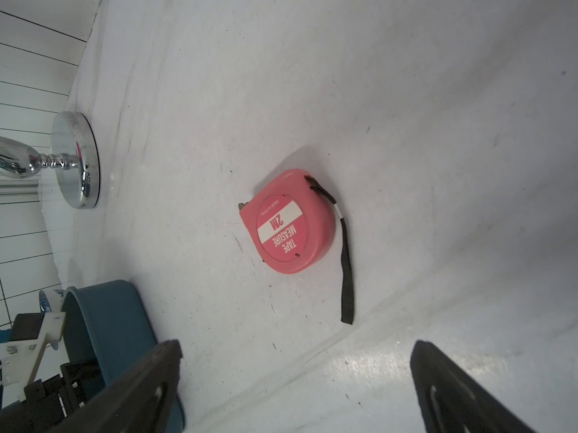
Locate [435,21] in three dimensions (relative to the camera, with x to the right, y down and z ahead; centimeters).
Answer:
(6.9, -8.6, 11.2)

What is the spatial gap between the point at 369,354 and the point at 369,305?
0.101ft

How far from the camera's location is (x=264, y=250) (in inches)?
6.65

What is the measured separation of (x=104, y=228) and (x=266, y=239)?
37.2 centimetres

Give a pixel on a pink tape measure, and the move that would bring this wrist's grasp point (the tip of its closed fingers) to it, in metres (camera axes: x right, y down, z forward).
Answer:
(288, 224), offset (-0.004, -0.046, 0.058)

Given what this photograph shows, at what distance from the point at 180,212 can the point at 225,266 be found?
0.272 ft

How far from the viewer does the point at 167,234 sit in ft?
0.93

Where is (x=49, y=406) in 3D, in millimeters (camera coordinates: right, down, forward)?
(-243, 180, 254)

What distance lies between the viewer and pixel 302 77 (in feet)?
0.52

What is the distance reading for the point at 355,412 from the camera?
0.17 metres

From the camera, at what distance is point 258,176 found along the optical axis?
19.1cm

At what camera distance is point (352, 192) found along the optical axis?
14.7 cm

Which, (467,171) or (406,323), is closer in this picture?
(467,171)

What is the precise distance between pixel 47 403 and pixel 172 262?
0.17 m

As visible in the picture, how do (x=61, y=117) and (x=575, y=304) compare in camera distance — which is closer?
(x=575, y=304)

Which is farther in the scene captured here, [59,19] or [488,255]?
[59,19]

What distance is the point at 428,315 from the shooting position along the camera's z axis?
0.13m

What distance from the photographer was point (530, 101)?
0.10 m
